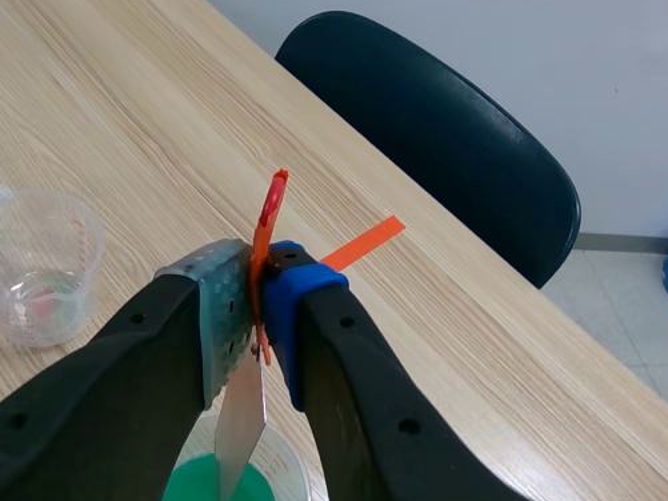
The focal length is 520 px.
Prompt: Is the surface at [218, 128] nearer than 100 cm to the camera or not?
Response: yes

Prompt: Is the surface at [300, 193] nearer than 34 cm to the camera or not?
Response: no

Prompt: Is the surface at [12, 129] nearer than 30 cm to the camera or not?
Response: no

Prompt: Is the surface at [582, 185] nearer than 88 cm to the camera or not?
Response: no

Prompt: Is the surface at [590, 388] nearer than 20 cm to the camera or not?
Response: no

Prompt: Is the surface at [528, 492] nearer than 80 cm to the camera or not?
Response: yes

